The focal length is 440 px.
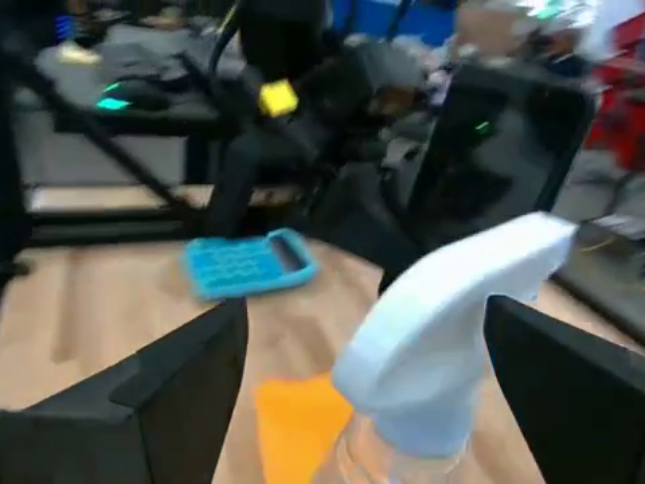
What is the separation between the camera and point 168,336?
0.080 meters

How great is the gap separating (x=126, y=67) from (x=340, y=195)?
899mm

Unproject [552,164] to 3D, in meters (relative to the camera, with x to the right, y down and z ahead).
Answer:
(0.109, -0.037, 0.203)

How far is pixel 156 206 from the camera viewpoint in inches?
25.83

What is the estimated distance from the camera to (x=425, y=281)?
112mm

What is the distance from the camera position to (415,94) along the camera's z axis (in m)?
0.270

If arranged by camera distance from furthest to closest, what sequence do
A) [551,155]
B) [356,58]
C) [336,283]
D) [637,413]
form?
[336,283], [356,58], [551,155], [637,413]

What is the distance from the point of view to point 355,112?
264mm

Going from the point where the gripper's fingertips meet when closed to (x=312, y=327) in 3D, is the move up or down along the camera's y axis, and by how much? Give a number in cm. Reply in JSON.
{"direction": "down", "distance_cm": 7.8}

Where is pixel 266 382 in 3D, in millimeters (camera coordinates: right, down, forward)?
(-53, 133, 413)

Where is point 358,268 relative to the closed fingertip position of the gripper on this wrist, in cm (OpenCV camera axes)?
(3.8, 1.9, 51.4)

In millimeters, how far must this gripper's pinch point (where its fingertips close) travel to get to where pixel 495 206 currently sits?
143

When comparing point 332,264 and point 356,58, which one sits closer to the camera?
point 356,58

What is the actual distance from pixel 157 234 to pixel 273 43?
1.254ft

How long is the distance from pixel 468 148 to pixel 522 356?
0.167 m

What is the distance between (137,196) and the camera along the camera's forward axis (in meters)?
0.676

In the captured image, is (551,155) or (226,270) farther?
(226,270)

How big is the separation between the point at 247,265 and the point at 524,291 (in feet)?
1.450

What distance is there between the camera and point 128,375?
0.213 ft

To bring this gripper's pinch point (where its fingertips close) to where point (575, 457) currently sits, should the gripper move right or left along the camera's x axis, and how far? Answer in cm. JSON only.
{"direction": "right", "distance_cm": 3.0}

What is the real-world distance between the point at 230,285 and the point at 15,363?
0.698ft

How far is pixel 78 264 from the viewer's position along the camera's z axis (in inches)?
20.75

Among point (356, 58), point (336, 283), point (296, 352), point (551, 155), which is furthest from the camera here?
point (336, 283)

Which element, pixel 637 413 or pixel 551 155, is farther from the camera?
pixel 551 155

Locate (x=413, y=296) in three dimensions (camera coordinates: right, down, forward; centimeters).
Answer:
(2.3, 1.4, 11.1)

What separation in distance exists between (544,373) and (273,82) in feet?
0.880

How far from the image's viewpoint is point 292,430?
0.366m
